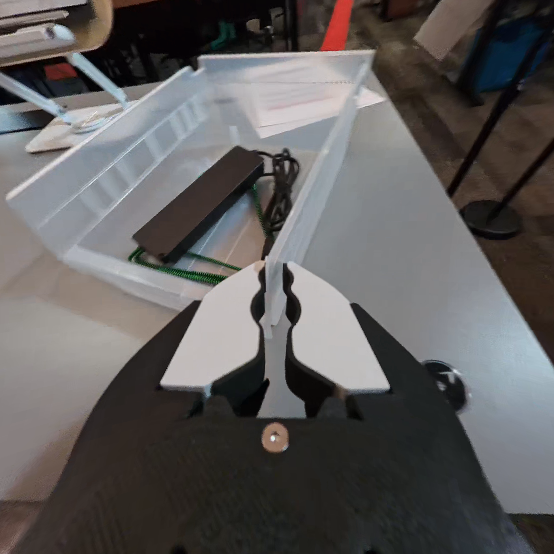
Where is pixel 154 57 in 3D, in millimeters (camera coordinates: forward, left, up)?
(2055, 1085, 1937)

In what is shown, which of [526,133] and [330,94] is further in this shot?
[526,133]

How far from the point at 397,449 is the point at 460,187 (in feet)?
5.388

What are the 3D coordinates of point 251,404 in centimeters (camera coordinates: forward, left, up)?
(16.9, 1.9, -9.3)

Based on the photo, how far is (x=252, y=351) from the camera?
7.5 cm

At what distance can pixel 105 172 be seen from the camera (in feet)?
0.777

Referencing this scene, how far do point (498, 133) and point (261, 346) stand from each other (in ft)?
7.204

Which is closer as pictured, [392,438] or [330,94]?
[392,438]

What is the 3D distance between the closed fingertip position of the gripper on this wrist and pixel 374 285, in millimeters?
109

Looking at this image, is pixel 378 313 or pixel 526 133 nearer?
pixel 378 313

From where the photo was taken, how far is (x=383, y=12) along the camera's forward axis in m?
3.015

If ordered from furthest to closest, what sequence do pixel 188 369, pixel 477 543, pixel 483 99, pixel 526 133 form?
pixel 483 99
pixel 526 133
pixel 188 369
pixel 477 543

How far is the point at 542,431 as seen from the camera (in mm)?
142

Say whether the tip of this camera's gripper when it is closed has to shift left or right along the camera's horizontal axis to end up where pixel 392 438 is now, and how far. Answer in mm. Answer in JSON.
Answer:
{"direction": "right", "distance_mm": 26}

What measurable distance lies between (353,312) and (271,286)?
0.192 feet

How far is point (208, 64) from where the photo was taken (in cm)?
29.8

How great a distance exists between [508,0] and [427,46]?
0.469 m

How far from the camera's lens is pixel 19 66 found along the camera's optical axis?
1433mm

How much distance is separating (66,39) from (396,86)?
2.471 metres

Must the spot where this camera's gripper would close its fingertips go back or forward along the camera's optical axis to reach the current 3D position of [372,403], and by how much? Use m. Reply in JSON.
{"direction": "back", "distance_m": 0.084}

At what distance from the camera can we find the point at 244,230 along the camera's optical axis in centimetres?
26.4

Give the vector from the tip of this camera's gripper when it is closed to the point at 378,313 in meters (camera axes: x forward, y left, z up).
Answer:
(0.049, -0.086, -0.038)

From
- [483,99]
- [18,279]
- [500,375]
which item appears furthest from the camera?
[483,99]

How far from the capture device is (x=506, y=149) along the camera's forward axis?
138.1 centimetres

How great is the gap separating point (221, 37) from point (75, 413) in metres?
4.154

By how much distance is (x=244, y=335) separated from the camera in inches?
3.16

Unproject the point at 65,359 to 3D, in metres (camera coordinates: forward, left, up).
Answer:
(0.206, 0.187, -0.073)
